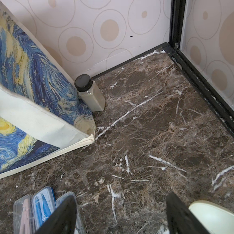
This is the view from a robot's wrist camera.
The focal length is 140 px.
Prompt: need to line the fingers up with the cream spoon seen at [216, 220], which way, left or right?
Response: right

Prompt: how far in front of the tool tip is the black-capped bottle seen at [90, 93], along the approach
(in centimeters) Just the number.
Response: 27.0

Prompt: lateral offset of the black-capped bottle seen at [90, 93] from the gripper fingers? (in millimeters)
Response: left by 76

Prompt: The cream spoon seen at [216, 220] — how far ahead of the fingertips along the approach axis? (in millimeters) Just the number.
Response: 71

